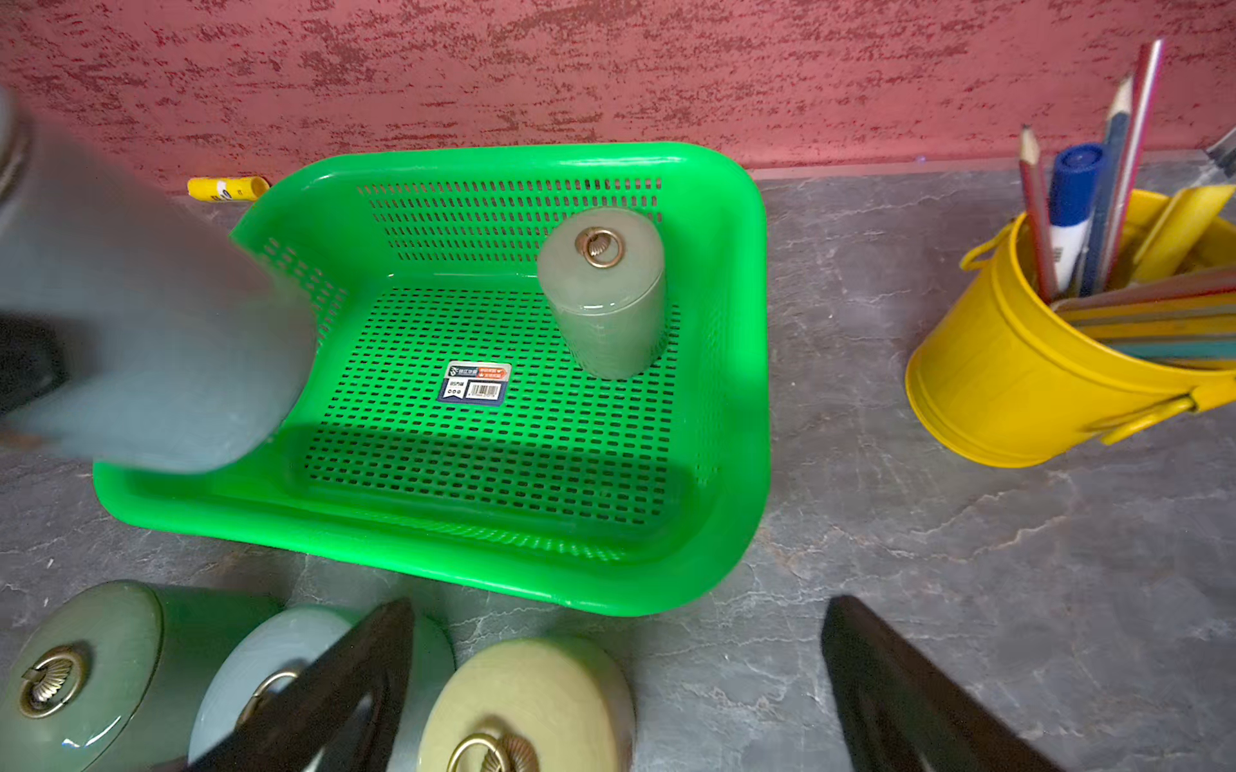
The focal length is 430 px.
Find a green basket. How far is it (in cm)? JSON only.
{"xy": [586, 496], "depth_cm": 29.0}
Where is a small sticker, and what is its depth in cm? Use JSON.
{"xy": [474, 381], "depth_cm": 34.1}
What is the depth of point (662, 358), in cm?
32.7
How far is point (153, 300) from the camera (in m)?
0.111
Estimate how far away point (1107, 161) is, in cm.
19.3
